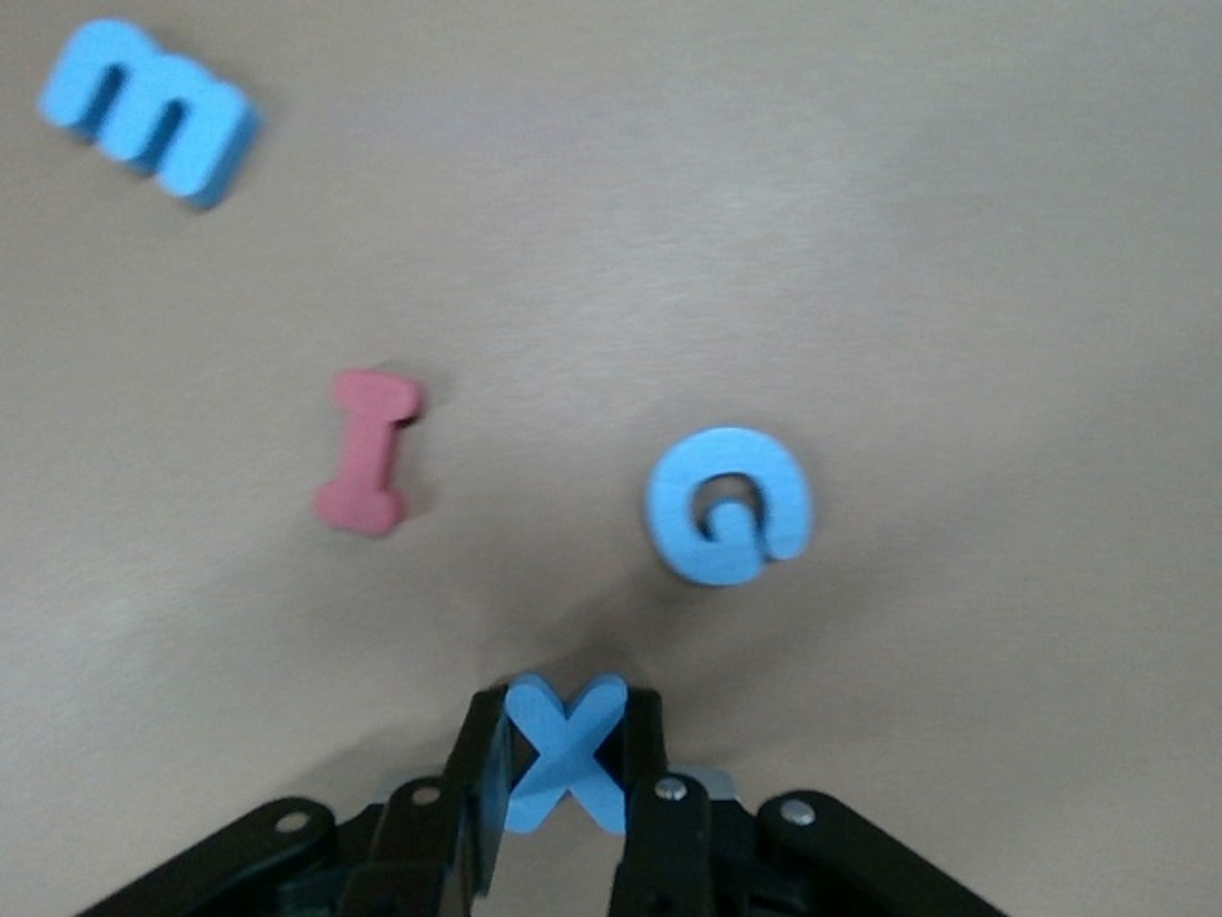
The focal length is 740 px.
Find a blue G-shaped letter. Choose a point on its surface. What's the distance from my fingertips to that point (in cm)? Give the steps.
Where the fingertips would meet: pixel (566, 730), depth ~ 16.4 cm
Blue G-shaped letter: pixel (739, 543), depth ~ 14.8 cm
Forward = object depth - fingertip depth = 14.8 - 16.4 = -1.6 cm
Right of the fingertips ~ 3.6 cm
Down from the fingertips ~ -4.3 cm
Total distance = sqrt(forward**2 + right**2 + down**2) = sqrt((-1.6)**2 + 3.6**2 + (-4.3)**2) = 5.8 cm
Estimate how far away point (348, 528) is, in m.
0.156
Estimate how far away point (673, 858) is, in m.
0.094
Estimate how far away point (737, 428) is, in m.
0.147
